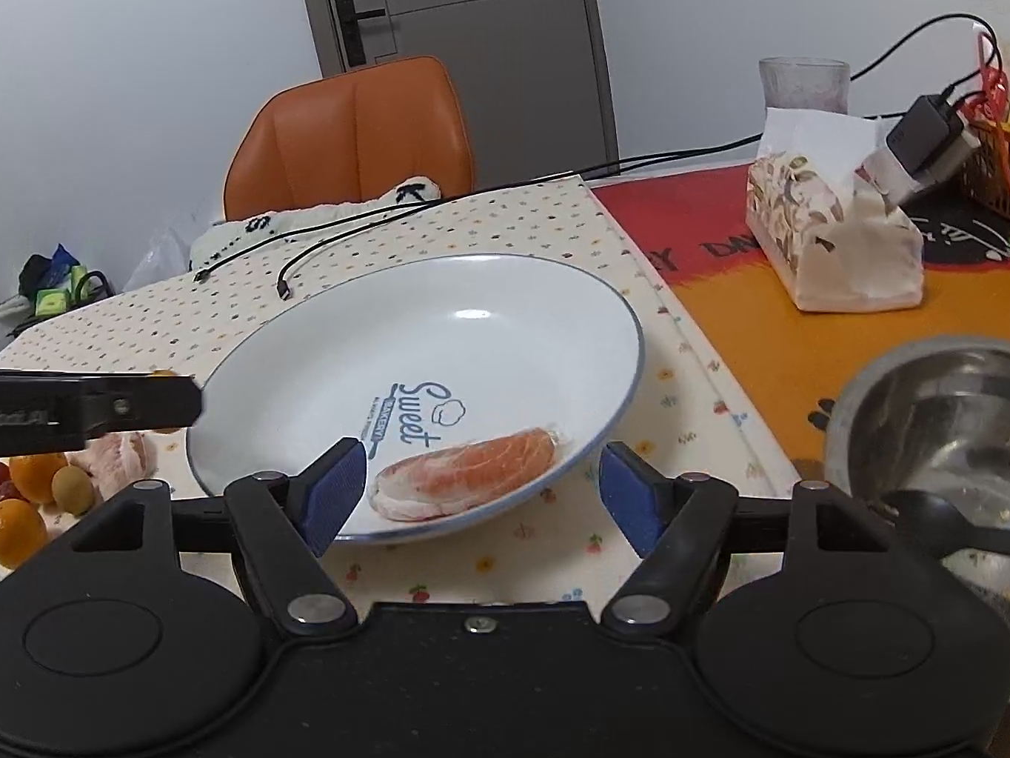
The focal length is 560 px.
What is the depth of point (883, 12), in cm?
50.7
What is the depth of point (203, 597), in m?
0.053
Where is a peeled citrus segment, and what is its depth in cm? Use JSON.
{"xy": [465, 475], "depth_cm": 18.4}
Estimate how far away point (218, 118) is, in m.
1.562
